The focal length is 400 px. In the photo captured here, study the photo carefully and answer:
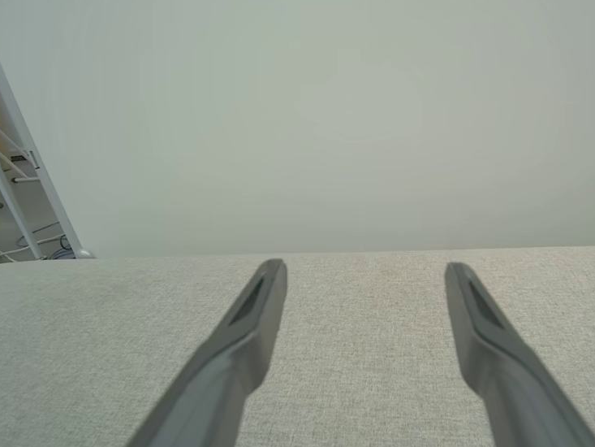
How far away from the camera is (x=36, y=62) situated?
72.8 cm

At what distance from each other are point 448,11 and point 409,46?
0.066m

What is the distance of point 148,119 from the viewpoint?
71.7cm

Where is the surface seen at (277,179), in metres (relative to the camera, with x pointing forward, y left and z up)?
(0.699, 0.033, 0.076)

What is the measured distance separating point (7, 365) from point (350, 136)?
1.628ft

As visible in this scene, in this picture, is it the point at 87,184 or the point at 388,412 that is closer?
the point at 388,412

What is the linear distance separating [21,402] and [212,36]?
52.0 centimetres

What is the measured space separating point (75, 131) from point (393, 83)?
57.2cm

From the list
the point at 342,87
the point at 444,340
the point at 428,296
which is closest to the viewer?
the point at 444,340

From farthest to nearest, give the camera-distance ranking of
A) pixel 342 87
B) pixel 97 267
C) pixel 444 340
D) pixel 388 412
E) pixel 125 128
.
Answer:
pixel 125 128
pixel 342 87
pixel 97 267
pixel 444 340
pixel 388 412

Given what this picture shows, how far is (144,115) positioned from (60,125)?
6.98 inches

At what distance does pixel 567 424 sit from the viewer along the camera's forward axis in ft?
0.183

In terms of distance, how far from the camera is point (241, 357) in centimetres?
8.1

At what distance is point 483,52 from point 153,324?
0.525 m

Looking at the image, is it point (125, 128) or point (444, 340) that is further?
point (125, 128)

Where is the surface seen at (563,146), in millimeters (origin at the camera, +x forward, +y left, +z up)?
(542, -392, 115)

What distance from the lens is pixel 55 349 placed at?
370mm

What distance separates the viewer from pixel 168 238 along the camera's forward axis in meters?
0.827

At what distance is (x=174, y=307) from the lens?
40.1 centimetres

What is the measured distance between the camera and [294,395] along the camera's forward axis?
271 mm

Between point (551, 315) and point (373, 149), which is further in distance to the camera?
point (373, 149)

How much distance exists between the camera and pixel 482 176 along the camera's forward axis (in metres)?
0.595

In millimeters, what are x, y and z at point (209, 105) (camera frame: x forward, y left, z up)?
(672, 139, 191)
